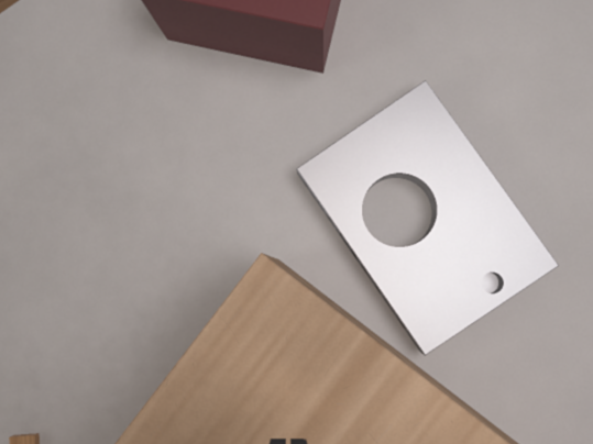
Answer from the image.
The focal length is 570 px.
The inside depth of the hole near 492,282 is 0.7 cm.
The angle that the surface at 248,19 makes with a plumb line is 1 degree.
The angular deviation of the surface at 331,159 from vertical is 90 degrees.
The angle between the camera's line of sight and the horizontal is 84 degrees.
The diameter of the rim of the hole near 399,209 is 3.3 cm.
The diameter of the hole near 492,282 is 1.0 cm.
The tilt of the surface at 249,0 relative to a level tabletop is 0 degrees.
